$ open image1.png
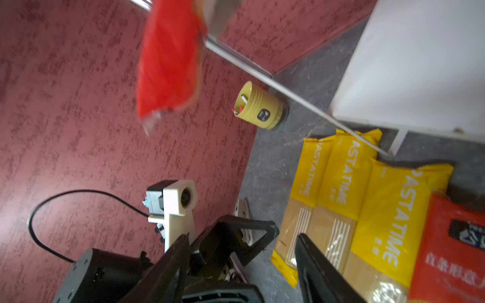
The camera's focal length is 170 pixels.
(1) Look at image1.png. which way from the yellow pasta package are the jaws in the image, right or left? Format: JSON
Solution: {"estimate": "left"}
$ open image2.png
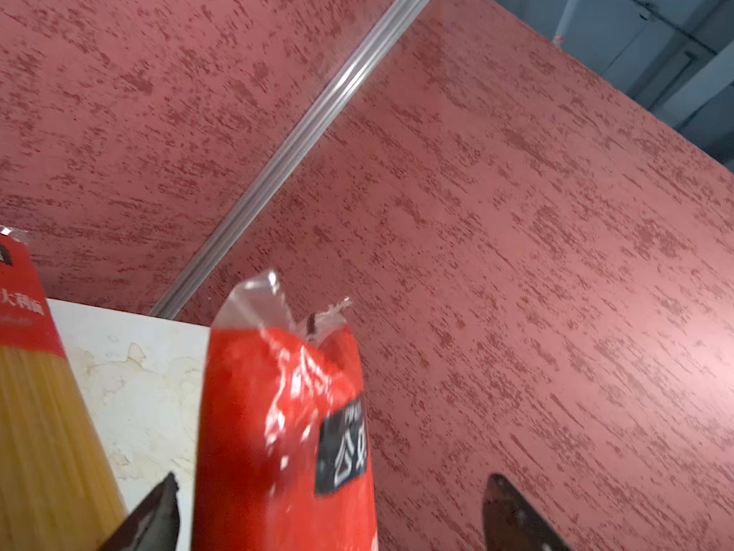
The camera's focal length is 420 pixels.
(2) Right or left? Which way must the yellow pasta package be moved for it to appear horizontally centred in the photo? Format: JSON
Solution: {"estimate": "right"}
